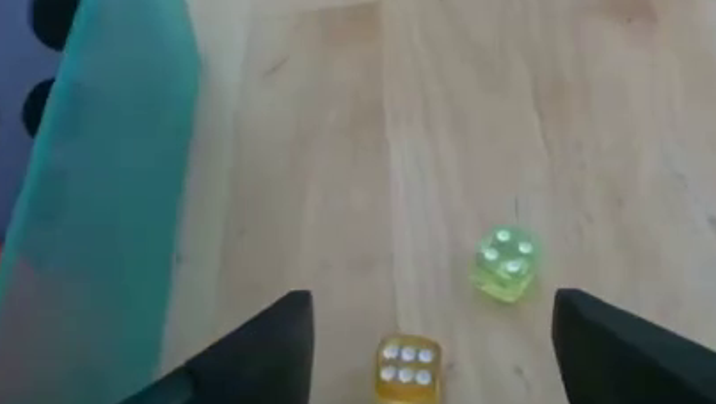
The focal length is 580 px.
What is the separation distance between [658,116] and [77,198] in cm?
15.0

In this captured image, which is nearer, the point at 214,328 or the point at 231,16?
the point at 214,328

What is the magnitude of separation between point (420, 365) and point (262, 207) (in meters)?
0.07

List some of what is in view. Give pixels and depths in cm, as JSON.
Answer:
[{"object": "yellow mini die", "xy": [411, 376], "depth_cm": 12.0}, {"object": "green mini die", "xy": [505, 264], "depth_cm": 13.3}]

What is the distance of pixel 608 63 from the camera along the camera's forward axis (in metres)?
0.17

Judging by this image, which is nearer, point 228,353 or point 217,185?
point 228,353

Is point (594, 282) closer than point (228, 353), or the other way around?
point (228, 353)

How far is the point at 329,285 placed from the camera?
14.6 centimetres

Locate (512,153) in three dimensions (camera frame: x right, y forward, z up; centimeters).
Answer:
(4.4, 16.1, 1.3)

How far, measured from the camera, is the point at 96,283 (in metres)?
0.11

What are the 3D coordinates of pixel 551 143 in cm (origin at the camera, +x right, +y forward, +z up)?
(5.5, 16.1, 1.7)

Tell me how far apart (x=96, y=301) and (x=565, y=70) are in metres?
0.14

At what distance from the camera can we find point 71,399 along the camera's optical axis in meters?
0.10

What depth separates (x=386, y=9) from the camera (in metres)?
0.20

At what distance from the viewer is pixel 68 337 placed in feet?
0.32

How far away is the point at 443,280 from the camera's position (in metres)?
0.14

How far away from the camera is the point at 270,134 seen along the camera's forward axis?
6.82 inches

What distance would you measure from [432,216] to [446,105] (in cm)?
3.8
